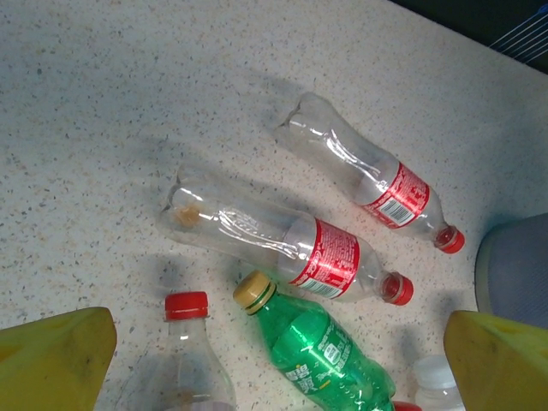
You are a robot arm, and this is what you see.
Say whether the spot at pixel (24, 126) sits closer to the lens than the spot at pixel (261, 21) does. Write 1 for yes and 0 for no. Answer: 1
Which one is closer up, the spot at pixel (62, 356) or the worktop at (104, 103)? Use a full sentence. Answer: Of the two, the spot at pixel (62, 356) and the worktop at (104, 103), the one nearest the camera is the spot at pixel (62, 356).
Measure how far the worktop at (104, 103) and the spot at pixel (261, 21) are from each other. A rough figure will do. Use a full sentence. Answer: Measured point to point, the worktop at (104, 103) and the spot at pixel (261, 21) are 8 in apart.
How far off is the spot at pixel (189, 116) from the spot at pixel (62, 356)? A rough figure will do. Use a full sentence. Answer: The spot at pixel (189, 116) lies at a distance from the spot at pixel (62, 356) of about 10 in.
Give me the depth of the spot at pixel (25, 232). A rough figure will do. Use a full sentence. Answer: The range from the camera to the spot at pixel (25, 232) is 9 in.
Which sits in front relative to the camera, the spot at pixel (189, 116) or the spot at pixel (336, 334)? Use a full sentence. Answer: Comparing the spot at pixel (189, 116) with the spot at pixel (336, 334), the nearer to the camera is the spot at pixel (336, 334).
Judging from the image, how far is the spot at pixel (25, 232) from the spot at pixel (336, 334)? A rough figure will do. Use a full sentence. Answer: The distance from the spot at pixel (25, 232) to the spot at pixel (336, 334) is 9 in.
What distance is the spot at pixel (398, 350) from the camera at? A rough figure will do. Use a full sentence. Answer: In camera coordinates, the spot at pixel (398, 350) has a depth of 14 in.
